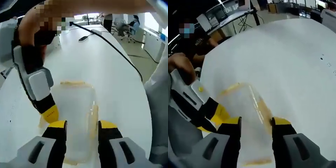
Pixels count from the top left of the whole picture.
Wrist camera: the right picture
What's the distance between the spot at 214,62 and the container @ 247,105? As the crow flies, the spot at 214,62 to the container @ 247,105 is 33.2 cm.
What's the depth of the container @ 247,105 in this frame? The container @ 247,105 lies at roughly 21.2 cm from the camera.
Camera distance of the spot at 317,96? Relative to the camera, the spot at 317,96 sits at a depth of 15.0 cm.
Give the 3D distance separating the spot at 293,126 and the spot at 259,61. Going straight from the spot at 293,126 to the spot at 259,61 covers 24.2 cm.
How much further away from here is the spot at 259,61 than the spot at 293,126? Seen from the camera, the spot at 259,61 lies further off than the spot at 293,126 by about 12.4 cm.
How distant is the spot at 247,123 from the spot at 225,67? The segment joining the spot at 225,67 and the spot at 247,123 has a length of 25.8 cm.
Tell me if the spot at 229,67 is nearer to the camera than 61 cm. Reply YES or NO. YES
